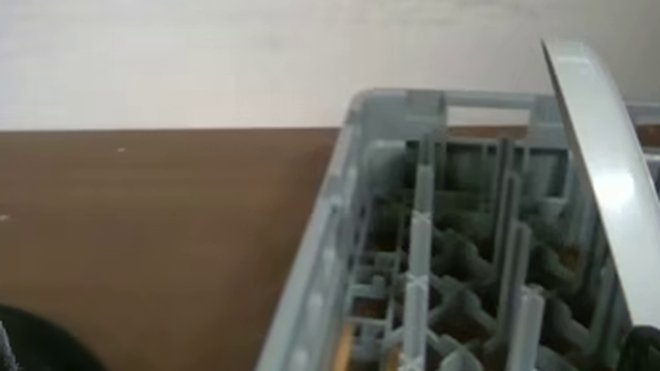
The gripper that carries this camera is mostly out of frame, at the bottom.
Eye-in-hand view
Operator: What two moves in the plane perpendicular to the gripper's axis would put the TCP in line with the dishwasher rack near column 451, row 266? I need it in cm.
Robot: right by 9.9, then down by 19.8
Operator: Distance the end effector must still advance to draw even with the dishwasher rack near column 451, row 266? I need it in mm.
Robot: 285
